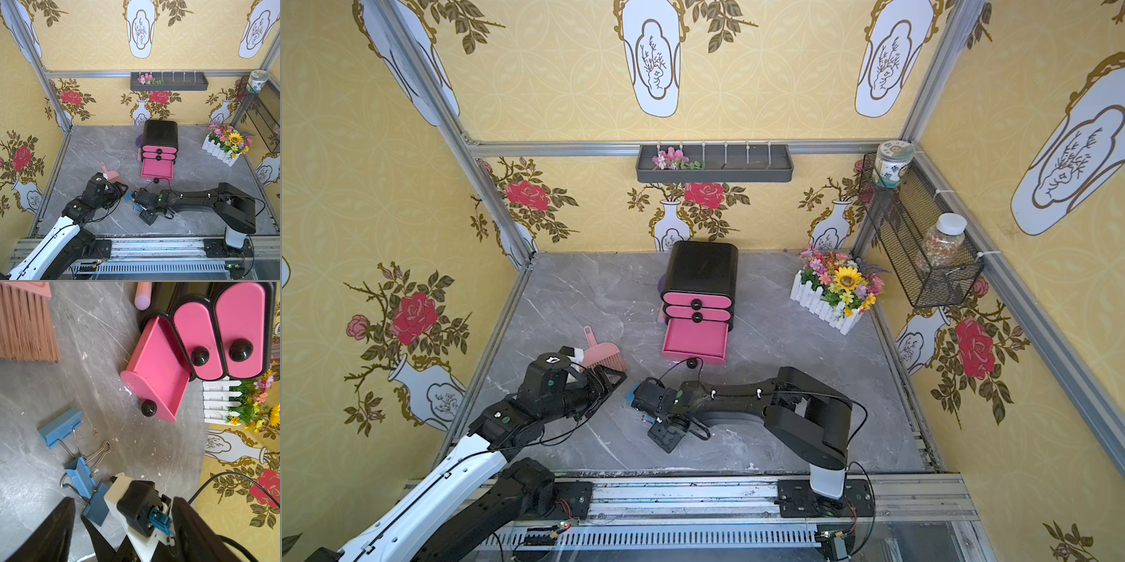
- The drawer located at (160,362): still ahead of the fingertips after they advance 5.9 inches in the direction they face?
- Yes
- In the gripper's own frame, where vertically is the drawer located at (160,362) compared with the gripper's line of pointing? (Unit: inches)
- 1.4 inches up
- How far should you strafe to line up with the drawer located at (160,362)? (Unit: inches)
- 3.3 inches to the right
